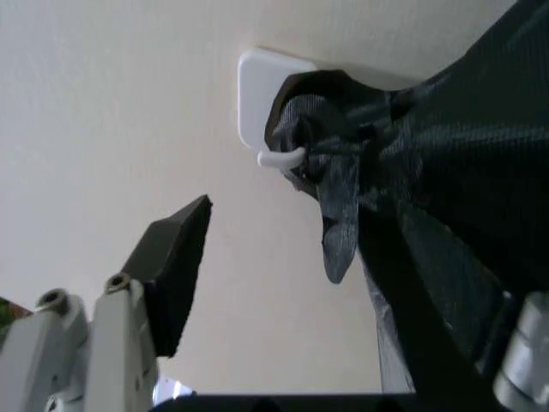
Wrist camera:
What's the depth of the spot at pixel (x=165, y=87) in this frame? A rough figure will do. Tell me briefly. Somewhere near 19 cm.
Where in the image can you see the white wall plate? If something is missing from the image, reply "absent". (x=262, y=95)
